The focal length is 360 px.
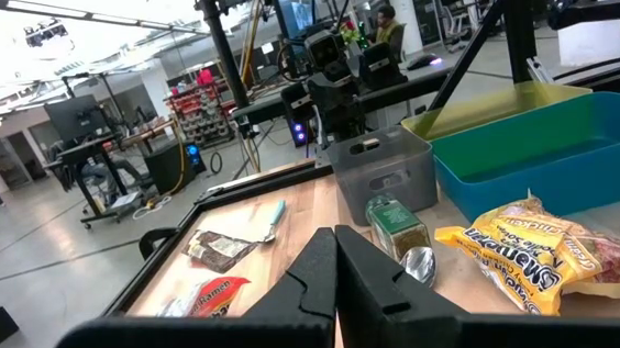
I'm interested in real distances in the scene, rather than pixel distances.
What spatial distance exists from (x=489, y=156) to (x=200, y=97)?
5047 millimetres

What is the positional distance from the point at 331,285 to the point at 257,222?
59.0cm

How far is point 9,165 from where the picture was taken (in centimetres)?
500.5

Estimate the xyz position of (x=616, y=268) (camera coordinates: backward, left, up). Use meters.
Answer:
(-0.259, -0.220, -0.068)

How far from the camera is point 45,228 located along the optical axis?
181.62 inches

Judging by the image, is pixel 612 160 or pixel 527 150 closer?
pixel 612 160

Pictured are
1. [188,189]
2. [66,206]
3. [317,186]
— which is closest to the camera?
[317,186]

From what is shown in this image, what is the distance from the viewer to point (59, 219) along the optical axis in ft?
15.71

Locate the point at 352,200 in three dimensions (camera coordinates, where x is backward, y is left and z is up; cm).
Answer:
(-52.4, -6.1, -3.9)

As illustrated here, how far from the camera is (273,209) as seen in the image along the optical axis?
68.1cm

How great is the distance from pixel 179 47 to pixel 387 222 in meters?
5.28

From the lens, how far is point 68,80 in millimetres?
4686

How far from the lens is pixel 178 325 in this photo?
35mm

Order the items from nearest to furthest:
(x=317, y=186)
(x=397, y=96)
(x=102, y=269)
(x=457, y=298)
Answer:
(x=457, y=298) < (x=317, y=186) < (x=397, y=96) < (x=102, y=269)

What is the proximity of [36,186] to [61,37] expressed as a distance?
238.3 cm

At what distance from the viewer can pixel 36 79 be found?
4578 mm

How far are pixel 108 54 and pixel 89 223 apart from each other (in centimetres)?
226.7

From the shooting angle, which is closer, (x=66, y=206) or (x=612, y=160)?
(x=612, y=160)

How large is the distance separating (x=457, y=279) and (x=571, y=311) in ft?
0.30

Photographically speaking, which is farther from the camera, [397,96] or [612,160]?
[397,96]

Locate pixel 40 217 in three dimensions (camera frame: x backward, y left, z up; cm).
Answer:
(-488.1, 384.1, -62.5)

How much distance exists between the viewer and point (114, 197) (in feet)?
13.62

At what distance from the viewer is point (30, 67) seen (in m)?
4.50
